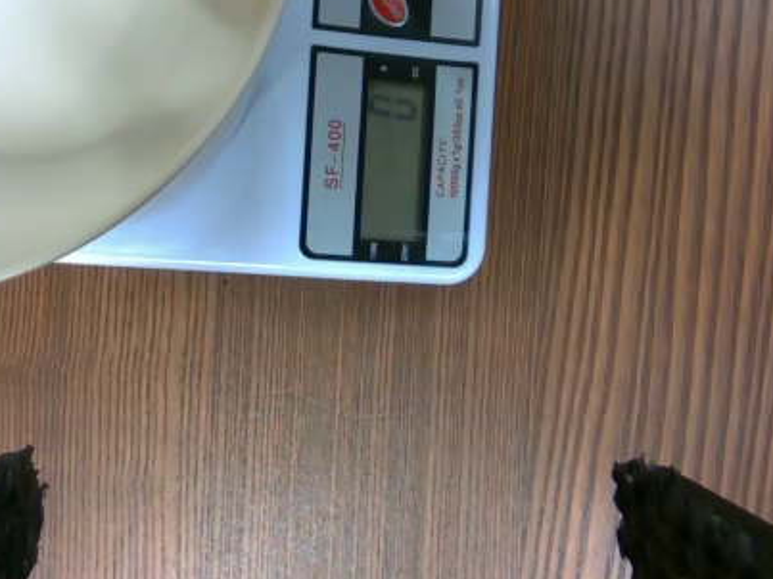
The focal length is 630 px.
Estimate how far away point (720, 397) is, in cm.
22.8
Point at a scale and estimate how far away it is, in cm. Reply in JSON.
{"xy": [332, 185], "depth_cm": 20.1}
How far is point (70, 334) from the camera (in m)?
0.221
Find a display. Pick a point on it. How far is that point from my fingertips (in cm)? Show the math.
Where the fingertips would meet: at (338, 491), depth ~ 9.5 cm
Display: at (396, 96), depth ~ 20.2 cm
Ahead = object depth - fingertip depth = 20.2 - 9.5 = 10.7 cm
Right of the fingertips ~ 1.8 cm
Down from the fingertips ~ -9.0 cm
Distance = sqrt(ahead**2 + right**2 + down**2) = sqrt(10.7**2 + 1.8**2 + (-9.0)**2) = 14.1 cm
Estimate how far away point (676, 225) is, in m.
0.225
